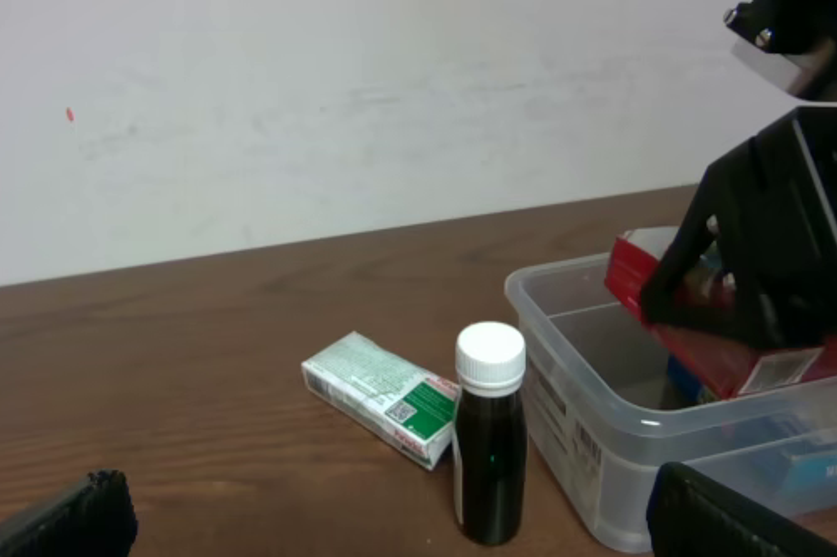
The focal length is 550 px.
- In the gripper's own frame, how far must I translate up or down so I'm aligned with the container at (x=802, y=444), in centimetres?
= down by 8.4
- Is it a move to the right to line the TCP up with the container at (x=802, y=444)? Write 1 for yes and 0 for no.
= 1
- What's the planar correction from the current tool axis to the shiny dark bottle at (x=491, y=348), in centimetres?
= right by 4.8, down by 4.6
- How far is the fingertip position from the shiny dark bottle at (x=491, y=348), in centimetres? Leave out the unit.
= 14.2
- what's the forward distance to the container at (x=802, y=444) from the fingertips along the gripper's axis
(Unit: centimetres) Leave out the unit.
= 11.0
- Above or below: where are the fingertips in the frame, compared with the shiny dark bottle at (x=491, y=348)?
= below
